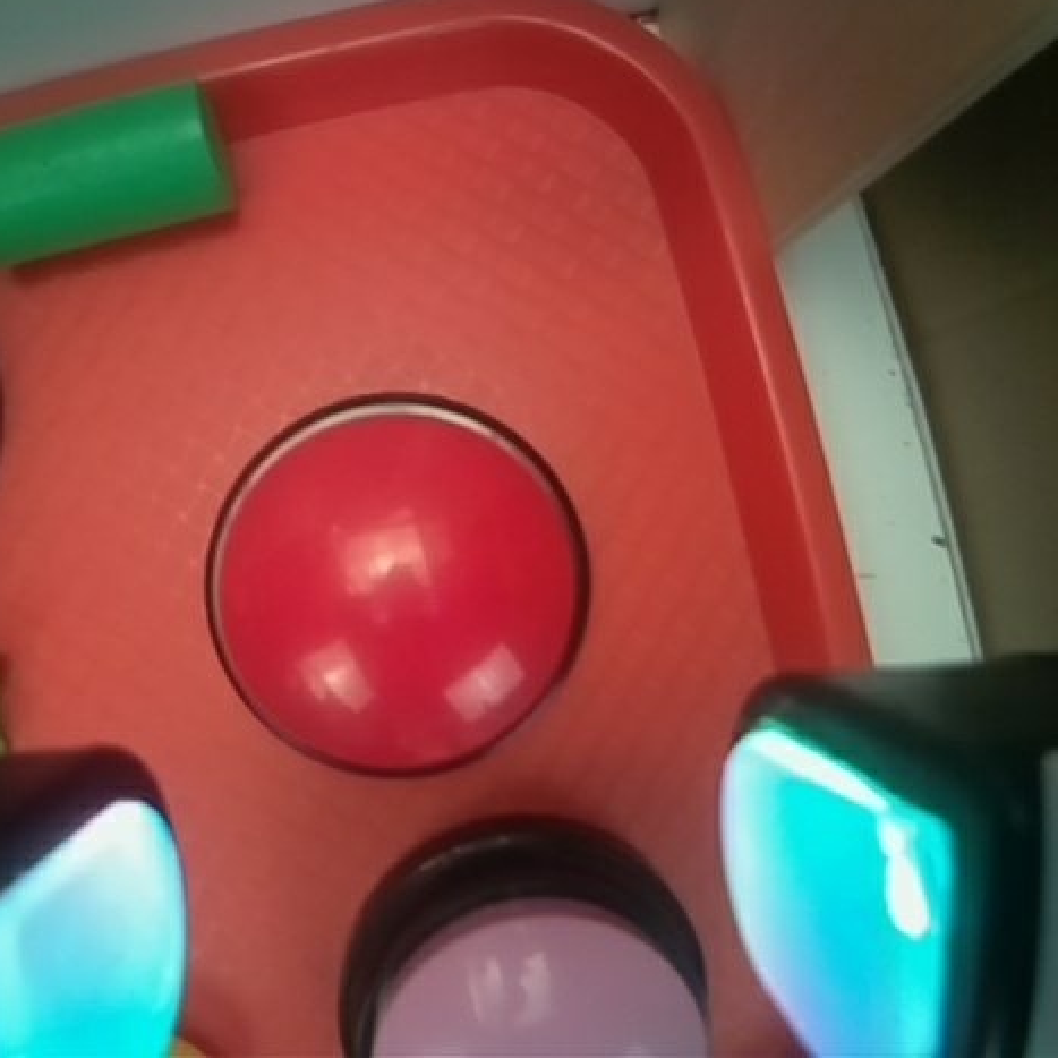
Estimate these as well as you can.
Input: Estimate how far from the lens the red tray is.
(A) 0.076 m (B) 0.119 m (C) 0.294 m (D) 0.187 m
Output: (D) 0.187 m
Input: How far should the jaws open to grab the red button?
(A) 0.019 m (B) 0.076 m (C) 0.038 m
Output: (B) 0.076 m
